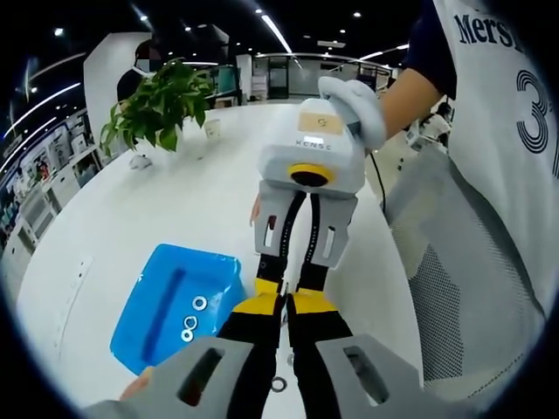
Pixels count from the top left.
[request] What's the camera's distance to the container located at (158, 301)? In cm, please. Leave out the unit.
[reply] 18.2
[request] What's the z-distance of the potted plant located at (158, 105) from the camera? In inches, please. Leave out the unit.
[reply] 12.9
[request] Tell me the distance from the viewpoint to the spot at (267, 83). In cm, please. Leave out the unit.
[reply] 530.9
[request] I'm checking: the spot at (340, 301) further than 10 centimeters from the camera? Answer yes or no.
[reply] yes
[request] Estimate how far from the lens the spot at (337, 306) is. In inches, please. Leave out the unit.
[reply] 7.7
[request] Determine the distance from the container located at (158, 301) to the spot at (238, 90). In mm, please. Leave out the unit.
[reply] 1831
